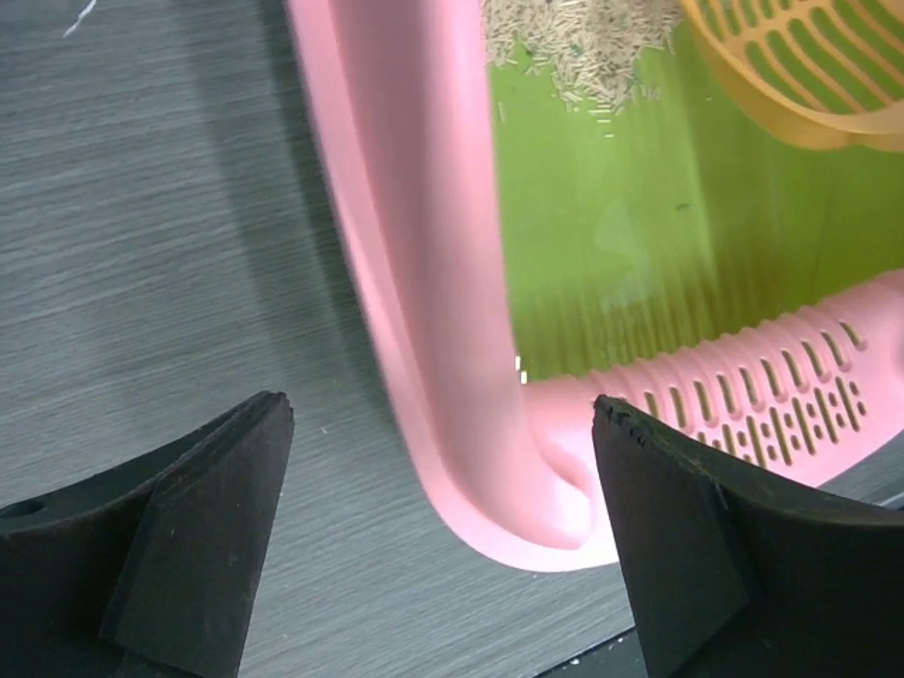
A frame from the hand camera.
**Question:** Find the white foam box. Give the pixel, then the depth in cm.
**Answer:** I can't see the white foam box here.

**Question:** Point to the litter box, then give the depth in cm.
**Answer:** (411, 211), 15.9 cm

